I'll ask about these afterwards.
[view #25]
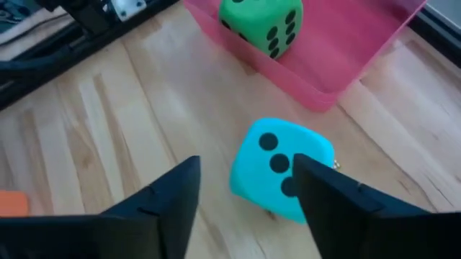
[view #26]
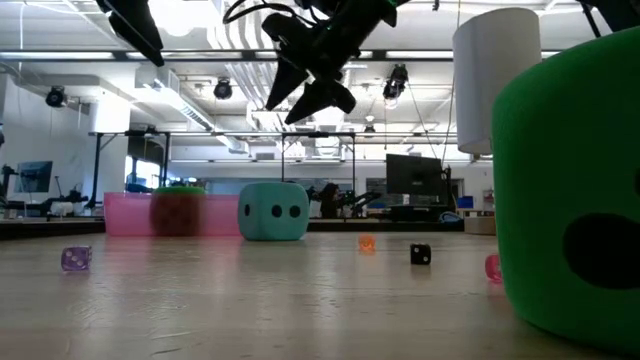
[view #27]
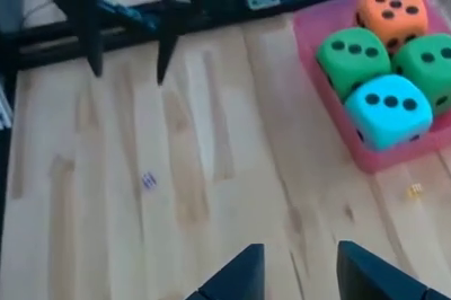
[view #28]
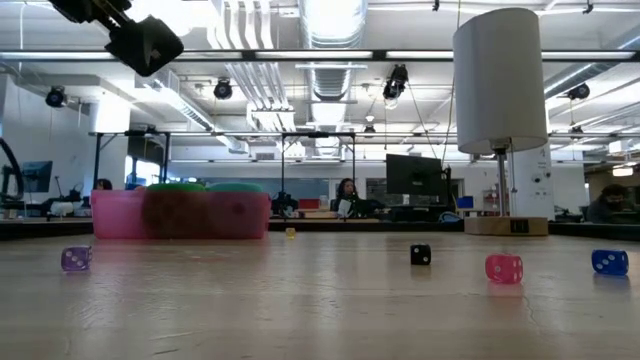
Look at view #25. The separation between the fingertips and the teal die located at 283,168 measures 10.0 centimeters.
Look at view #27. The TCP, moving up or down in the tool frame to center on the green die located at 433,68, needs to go 5.0 centimeters up.
